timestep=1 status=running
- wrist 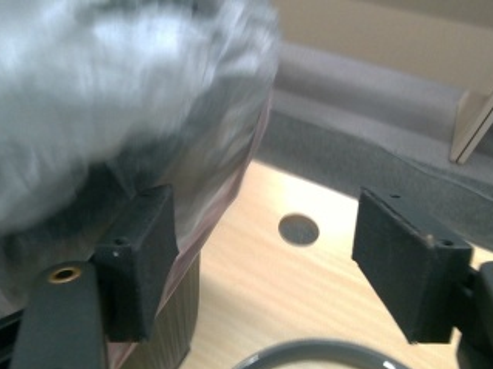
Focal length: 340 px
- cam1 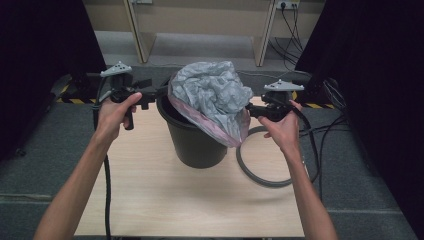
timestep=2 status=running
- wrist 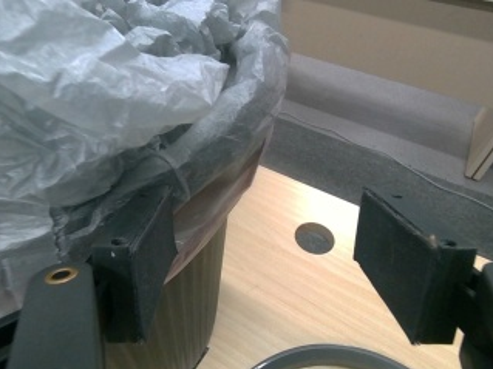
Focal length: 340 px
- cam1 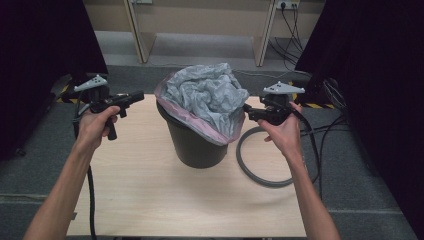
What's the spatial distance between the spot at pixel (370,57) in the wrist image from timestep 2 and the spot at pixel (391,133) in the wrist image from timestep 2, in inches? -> 18.1 in
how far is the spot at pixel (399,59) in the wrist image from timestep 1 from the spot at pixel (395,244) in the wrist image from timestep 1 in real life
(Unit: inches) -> 60.4 in
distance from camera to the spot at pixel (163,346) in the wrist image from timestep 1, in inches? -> 9.1 in
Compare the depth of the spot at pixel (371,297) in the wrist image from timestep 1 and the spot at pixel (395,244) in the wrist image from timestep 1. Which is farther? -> the spot at pixel (371,297) in the wrist image from timestep 1
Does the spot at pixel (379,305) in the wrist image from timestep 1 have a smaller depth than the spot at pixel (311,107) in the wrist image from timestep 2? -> yes
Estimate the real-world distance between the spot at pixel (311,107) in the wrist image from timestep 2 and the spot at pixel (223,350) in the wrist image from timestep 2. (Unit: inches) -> 67.4 in
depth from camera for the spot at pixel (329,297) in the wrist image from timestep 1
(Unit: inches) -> 14.0 in
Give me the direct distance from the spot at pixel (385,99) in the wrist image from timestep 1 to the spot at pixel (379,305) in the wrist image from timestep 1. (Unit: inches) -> 69.8 in
